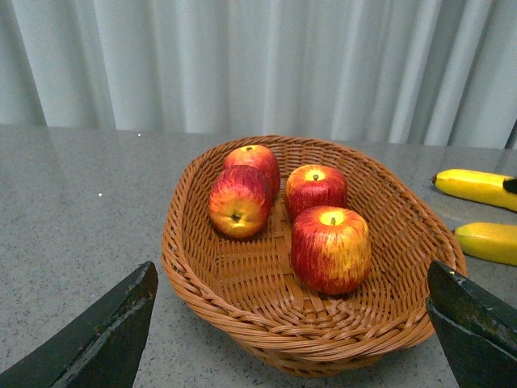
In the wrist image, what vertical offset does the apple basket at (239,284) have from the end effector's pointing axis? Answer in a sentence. The gripper's vertical error to the apple basket, expressed in its own frame, is 13.9 cm down.
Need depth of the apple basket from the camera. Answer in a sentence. Along the camera's viewing axis, the apple basket is 28.5 cm out.
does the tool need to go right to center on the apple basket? No.
